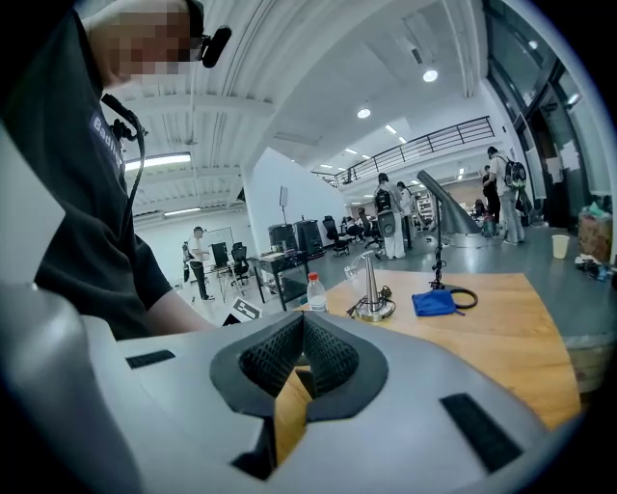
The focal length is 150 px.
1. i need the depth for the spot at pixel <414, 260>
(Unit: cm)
About 208.7 centimetres.
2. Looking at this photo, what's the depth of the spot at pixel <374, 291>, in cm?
About 52.2 centimetres.
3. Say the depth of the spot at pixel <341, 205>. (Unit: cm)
About 495.2 centimetres.
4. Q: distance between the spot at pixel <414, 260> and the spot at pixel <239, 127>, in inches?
About 139.8 inches.
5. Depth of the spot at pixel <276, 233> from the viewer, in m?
About 3.257 metres.
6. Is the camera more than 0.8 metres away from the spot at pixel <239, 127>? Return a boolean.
True
